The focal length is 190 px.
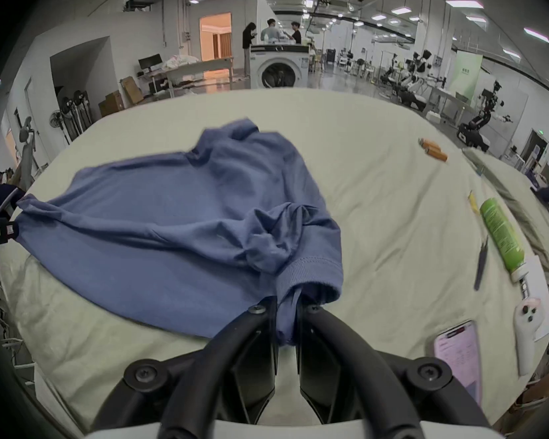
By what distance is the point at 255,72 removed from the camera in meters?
1.536

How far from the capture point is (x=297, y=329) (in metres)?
0.086

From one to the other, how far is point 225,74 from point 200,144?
6.687 meters

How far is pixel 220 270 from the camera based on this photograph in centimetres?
15.0

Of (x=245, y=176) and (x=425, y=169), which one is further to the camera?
(x=425, y=169)

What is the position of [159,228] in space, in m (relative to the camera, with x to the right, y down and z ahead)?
(-0.113, 0.009, 0.164)

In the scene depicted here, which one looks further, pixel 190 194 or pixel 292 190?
pixel 190 194

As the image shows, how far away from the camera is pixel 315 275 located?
102 millimetres

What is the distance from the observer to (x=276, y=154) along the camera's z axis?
298 mm

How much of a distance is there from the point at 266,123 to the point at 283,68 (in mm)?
1695

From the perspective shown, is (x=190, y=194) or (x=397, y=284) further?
(x=190, y=194)

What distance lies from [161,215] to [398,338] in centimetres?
33.1

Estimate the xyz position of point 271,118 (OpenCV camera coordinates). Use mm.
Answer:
(-12, -279, 473)

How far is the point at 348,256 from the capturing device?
0.674ft

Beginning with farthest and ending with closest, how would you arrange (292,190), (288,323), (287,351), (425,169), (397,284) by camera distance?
(425,169) > (292,190) > (397,284) > (287,351) > (288,323)

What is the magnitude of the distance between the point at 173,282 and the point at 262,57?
6.795 feet

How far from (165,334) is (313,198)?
223mm

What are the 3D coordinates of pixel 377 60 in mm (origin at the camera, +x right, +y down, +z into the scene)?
(3707, -6054, 4667)

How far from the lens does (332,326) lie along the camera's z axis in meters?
0.078

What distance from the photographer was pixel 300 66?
57.22 inches

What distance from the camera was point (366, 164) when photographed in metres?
0.322

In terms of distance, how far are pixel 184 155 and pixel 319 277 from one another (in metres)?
0.334

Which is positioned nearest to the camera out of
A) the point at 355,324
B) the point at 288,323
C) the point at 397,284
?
the point at 288,323
